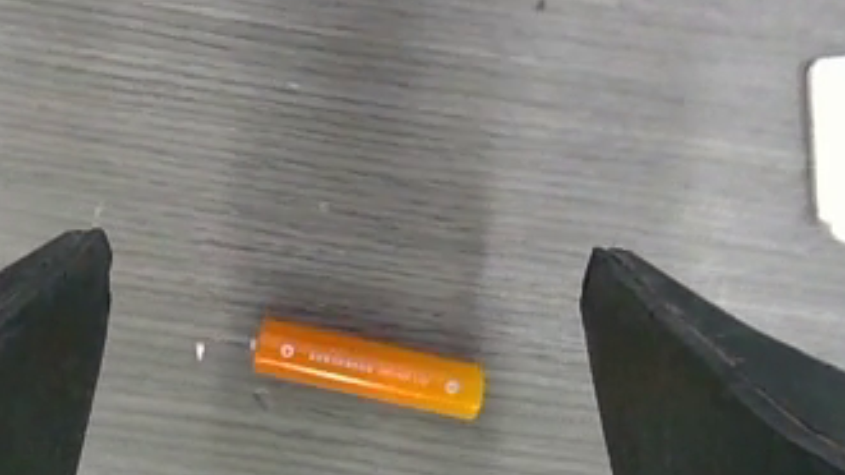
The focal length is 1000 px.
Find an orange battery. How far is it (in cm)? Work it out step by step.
Location: (292, 351)
Opposite edges: (255, 343), (484, 395)
Size in pixels = √((484 − 255)² + (395 − 343)²) = 235 px
Physical size ≈ 4.4 cm
Depth = focal length × physical size / size in pixels = 1000 × 4.4 / 235 = 18.7 cm
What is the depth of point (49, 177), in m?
0.19
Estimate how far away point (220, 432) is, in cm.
19.1
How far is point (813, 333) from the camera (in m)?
0.19
